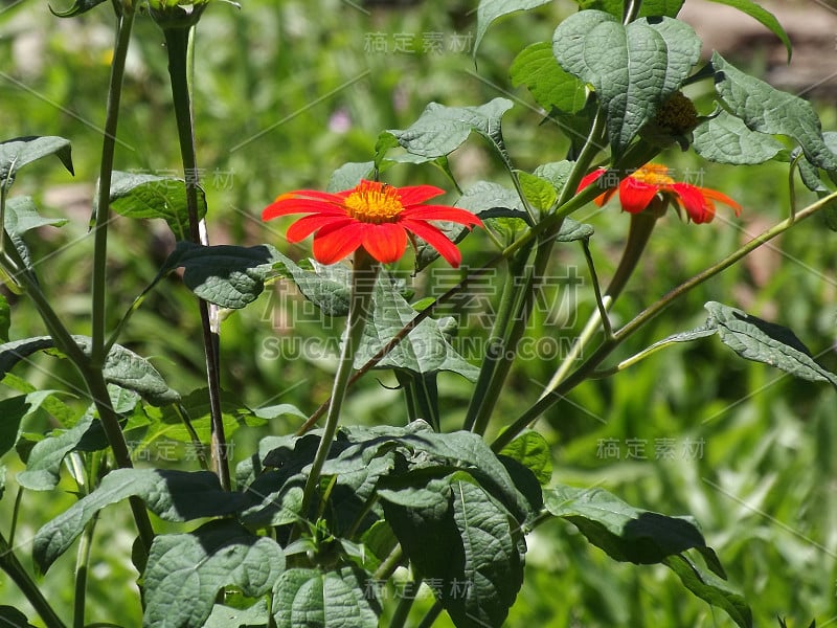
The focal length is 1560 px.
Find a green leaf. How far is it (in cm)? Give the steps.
Position in the image: (145, 488)
Edges: (35, 536), (240, 494)
Span in the image = sqrt((240 - 35)^2 + (536 - 494)^2) = 209 px
Physical span ≈ 6.5 cm
Distance = focal length * physical span / span in the image = 1560 * 6.5 / 209 = 48.5 cm
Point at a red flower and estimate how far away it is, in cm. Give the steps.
Position in the image: (370, 220)
Edges: (262, 216), (479, 224)
Span in the image = sqrt((479 - 262)^2 + (224 - 216)^2) = 217 px
Physical span ≈ 6.9 cm
Distance = focal length * physical span / span in the image = 1560 * 6.9 / 217 = 49.6 cm
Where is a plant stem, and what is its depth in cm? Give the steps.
Position in the image: (198, 238)
Edges: (176, 30), (226, 489)
Span in the image = sqrt((226 - 176)^2 + (489 - 30)^2) = 462 px
Physical span ≈ 16.2 cm
Distance = focal length * physical span / span in the image = 1560 * 16.2 / 462 = 54.7 cm
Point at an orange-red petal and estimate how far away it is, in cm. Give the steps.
Position in the image: (314, 225)
Edges: (286, 233), (347, 216)
Span in the image = sqrt((347 - 286)^2 + (233 - 216)^2) = 63 px
Physical span ≈ 2.0 cm
Distance = focal length * physical span / span in the image = 1560 * 2.0 / 63 = 49.5 cm
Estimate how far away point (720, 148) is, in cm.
52.7
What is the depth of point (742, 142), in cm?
52.9
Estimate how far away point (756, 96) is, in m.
0.49
